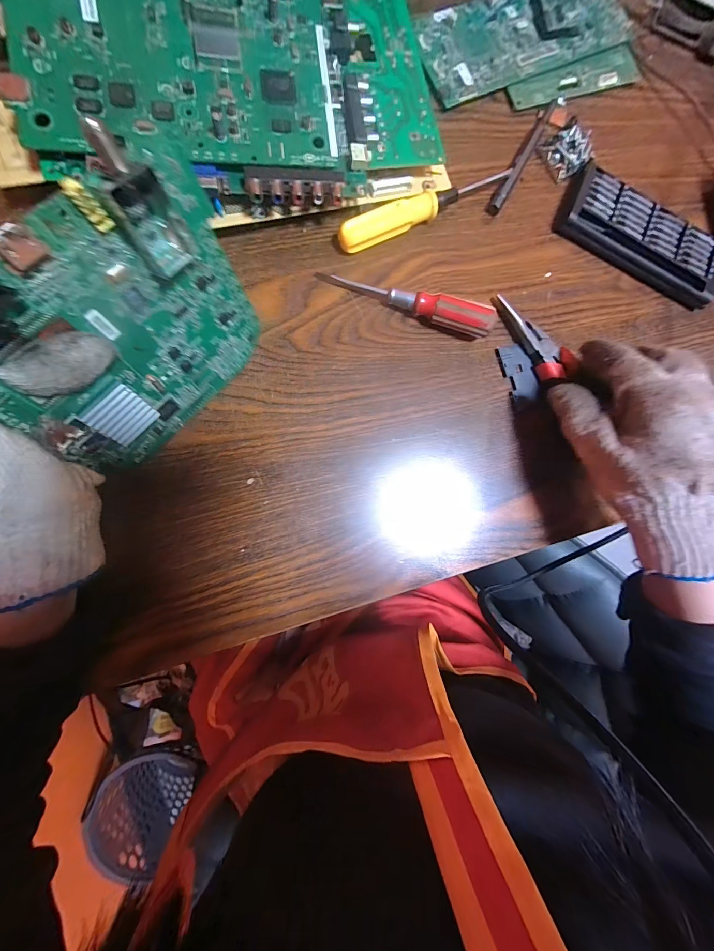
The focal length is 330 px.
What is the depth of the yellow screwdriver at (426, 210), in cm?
26.0
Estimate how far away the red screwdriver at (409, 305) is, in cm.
25.3
